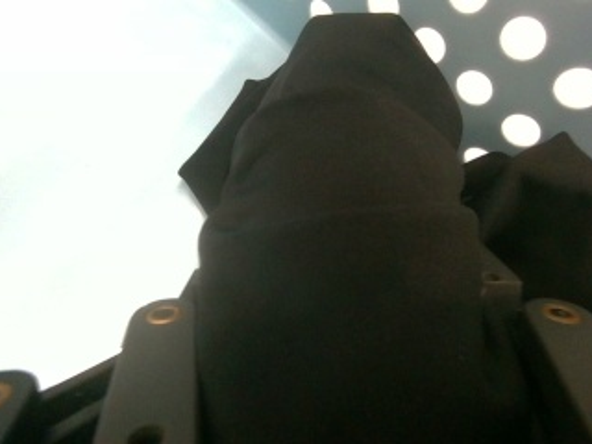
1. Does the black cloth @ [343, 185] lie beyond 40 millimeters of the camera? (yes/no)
yes
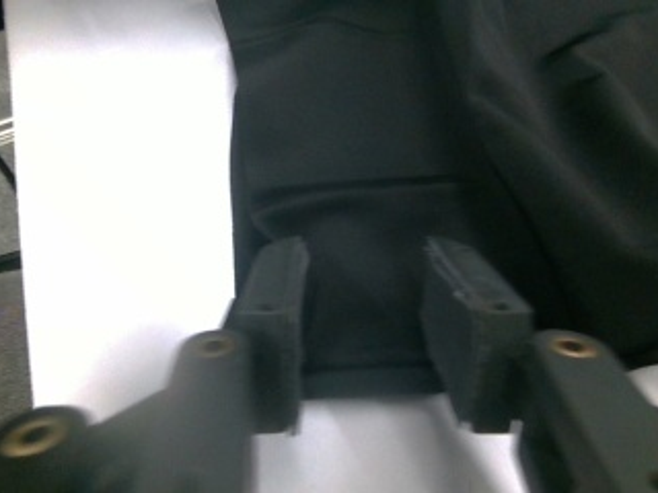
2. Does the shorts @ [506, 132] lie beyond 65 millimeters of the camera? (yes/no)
yes
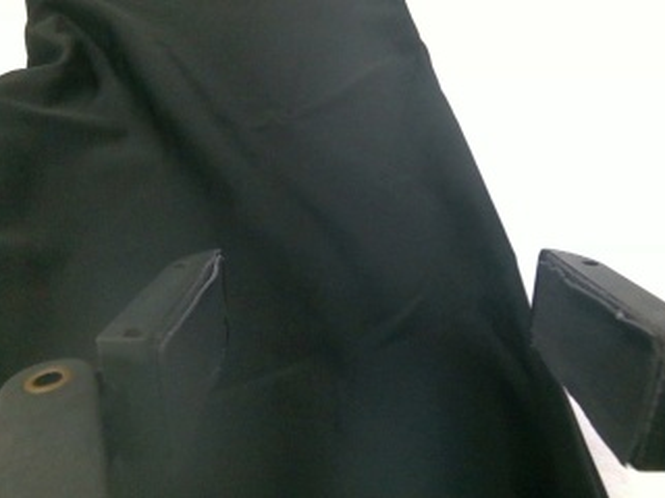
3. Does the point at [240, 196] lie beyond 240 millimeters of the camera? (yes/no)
no
